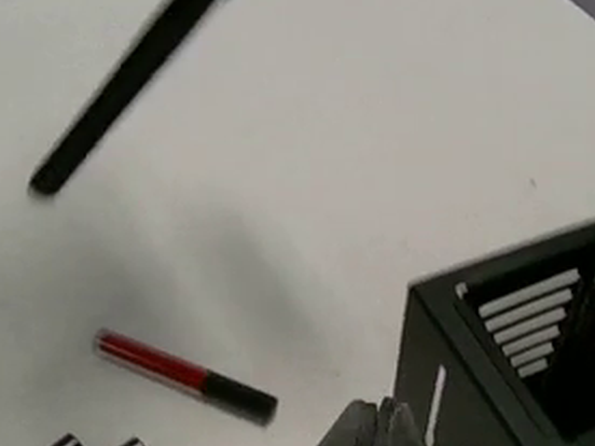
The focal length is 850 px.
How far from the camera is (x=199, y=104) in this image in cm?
61.4

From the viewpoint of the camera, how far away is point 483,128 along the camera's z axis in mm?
595

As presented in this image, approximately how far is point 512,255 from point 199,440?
18.7cm

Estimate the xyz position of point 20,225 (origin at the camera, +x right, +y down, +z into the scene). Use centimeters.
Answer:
(-16.3, 0.3, 53.2)

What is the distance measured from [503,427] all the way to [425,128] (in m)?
0.345

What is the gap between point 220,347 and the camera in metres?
0.462

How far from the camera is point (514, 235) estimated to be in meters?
0.520

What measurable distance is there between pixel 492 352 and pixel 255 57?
407 mm

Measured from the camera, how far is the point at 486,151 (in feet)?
1.896

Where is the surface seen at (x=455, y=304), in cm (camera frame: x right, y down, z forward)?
(6.0, 3.1, 31.3)

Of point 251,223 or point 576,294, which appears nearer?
point 576,294

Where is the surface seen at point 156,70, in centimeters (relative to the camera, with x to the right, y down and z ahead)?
(-5.5, -6.0, 35.6)

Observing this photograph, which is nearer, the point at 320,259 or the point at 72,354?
the point at 72,354

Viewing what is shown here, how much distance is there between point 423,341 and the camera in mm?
324

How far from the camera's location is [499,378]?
0.290 meters

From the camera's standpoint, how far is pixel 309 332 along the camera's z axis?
0.468 metres

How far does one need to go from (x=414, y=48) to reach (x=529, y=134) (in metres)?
0.124

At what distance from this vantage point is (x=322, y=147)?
0.580 meters

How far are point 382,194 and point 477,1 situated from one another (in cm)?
25.4

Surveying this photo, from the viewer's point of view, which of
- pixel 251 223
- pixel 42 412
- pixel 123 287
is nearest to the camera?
pixel 42 412

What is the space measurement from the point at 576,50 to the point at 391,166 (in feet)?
0.693

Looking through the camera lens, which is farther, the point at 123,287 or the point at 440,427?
the point at 123,287

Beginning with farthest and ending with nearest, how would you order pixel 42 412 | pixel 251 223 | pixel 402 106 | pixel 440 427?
pixel 402 106
pixel 251 223
pixel 42 412
pixel 440 427
